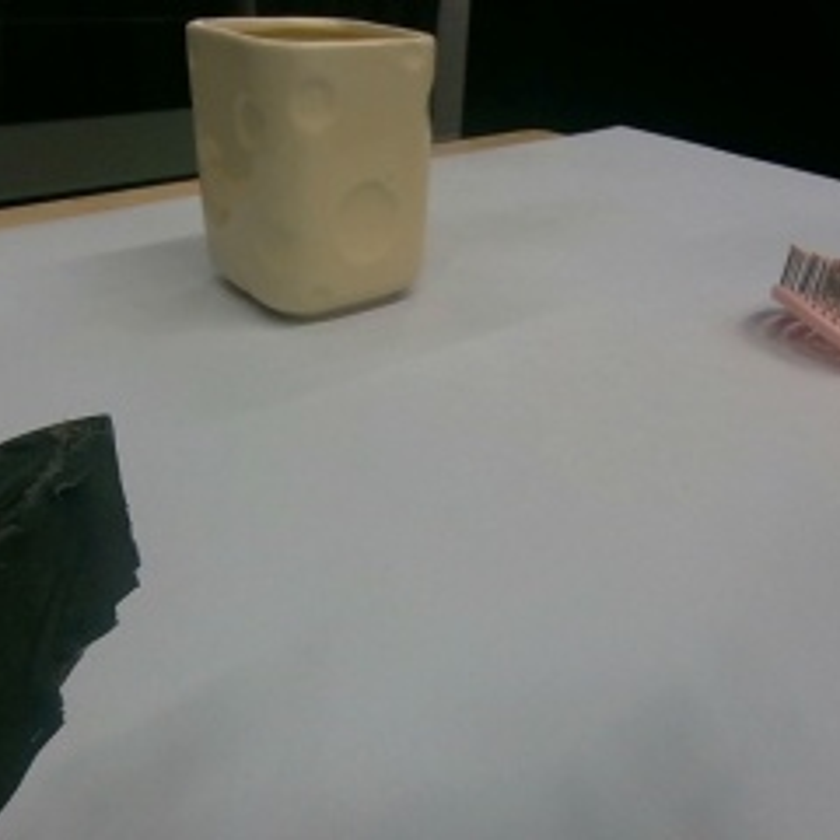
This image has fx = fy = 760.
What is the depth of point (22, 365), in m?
0.280
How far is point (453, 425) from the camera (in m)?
0.265
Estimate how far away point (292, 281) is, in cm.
31.1
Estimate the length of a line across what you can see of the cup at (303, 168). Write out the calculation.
Actual span ≈ 9.4 cm
Endpoints: (201, 168), (425, 168)
Span in the image = 425 - 201 = 224 px
